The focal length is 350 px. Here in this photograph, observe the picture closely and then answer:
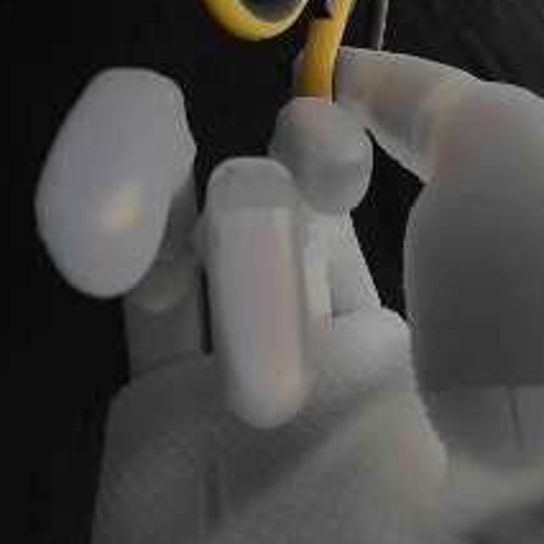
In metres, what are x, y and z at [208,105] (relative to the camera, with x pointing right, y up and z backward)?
(-0.103, 0.189, -0.494)

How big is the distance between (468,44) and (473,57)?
34 millimetres

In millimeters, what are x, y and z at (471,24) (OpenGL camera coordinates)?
(511, 515, -688)

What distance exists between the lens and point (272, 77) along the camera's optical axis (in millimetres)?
523

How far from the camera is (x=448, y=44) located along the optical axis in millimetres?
655

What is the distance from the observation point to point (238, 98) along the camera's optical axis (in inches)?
19.94

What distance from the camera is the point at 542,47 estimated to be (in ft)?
2.450

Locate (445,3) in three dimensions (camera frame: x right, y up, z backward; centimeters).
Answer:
(42.8, 54.8, -67.9)

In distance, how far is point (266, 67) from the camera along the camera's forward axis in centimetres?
52.2

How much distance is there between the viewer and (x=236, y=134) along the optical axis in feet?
1.633

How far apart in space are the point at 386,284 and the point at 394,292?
1.6 centimetres

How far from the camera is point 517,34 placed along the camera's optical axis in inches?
28.59

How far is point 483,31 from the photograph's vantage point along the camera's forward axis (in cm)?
69.6

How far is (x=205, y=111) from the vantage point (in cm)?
49.2
